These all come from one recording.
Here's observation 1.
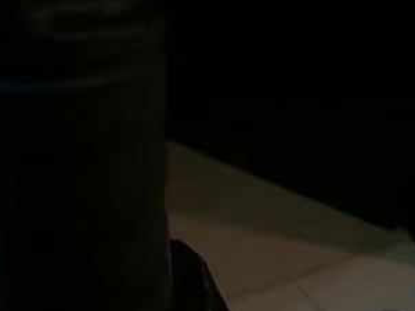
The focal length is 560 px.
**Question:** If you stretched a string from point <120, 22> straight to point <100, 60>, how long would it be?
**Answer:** about 0.5 cm

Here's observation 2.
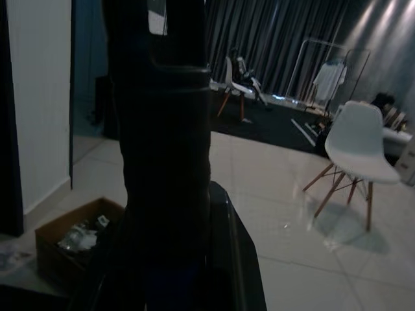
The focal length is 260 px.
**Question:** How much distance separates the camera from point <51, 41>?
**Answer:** about 90.1 cm

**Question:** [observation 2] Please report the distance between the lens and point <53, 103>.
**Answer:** about 98.8 cm

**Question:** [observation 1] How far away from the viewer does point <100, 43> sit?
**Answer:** about 6.3 cm

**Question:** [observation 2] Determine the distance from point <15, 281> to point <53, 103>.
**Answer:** about 60.6 cm

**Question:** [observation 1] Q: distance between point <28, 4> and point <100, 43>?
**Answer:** about 0.9 cm

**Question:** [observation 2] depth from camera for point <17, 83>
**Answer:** about 79.7 cm

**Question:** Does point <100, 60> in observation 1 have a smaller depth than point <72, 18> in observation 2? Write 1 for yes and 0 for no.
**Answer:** 1

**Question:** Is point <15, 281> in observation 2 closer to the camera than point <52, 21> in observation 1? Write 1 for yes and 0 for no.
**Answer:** 0

